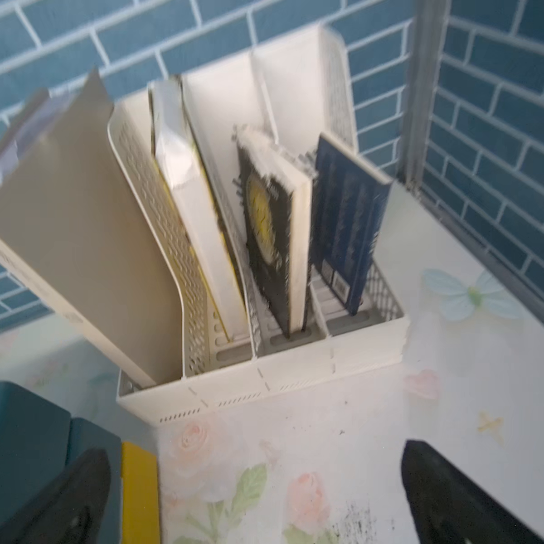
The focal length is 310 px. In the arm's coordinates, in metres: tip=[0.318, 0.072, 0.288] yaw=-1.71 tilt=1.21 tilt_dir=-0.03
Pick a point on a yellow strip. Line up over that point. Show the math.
Yellow strip: at (139, 490)
Going straight down, the gripper lands at: (330, 536)
Error right in the image ≈ -0.190 m
Error up in the image ≈ 0.035 m
Image right, in the arm's axes = (cos(yaw), sin(yaw)) = (cos(-1.71), sin(-1.71)) = (-0.139, -0.990)
Image up, in the arm's axes = (-sin(yaw), cos(yaw)) = (0.990, -0.139)
Move = error right × image right + error up × image up = -0.190 × (-0.139, -0.990) + 0.035 × (0.990, -0.139) = (0.061, 0.183) m
Goal = tip + move = (0.318, 0.072) + (0.061, 0.183) = (0.379, 0.255) m
Distance to move = √(0.061² + 0.183²) = 0.193 m
Lined up before moving (within 0.02 m)? 0.193 ≥ 0.02, so no
